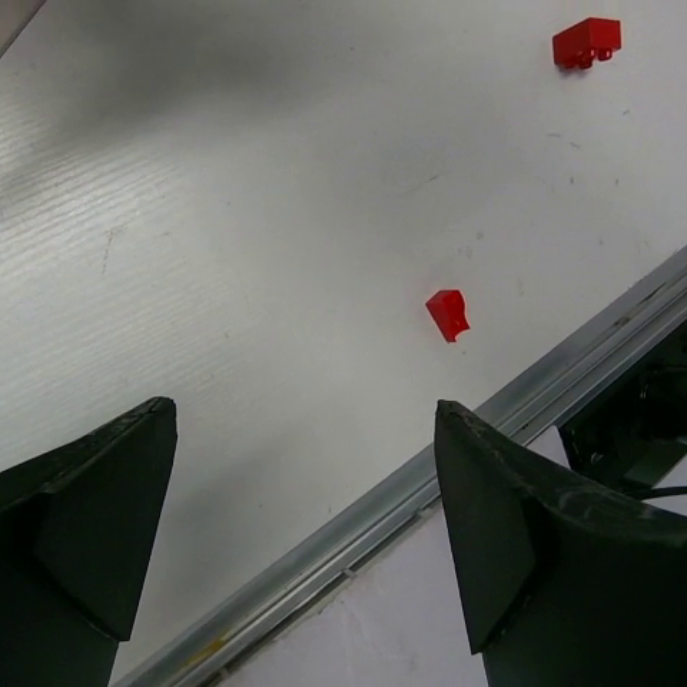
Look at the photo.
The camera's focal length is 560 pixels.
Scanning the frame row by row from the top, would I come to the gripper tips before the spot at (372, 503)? Yes.
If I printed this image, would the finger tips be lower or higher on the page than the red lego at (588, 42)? Lower.
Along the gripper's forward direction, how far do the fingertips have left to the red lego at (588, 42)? 0.322 meters.
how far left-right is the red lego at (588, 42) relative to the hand Right: 0.185 meters.
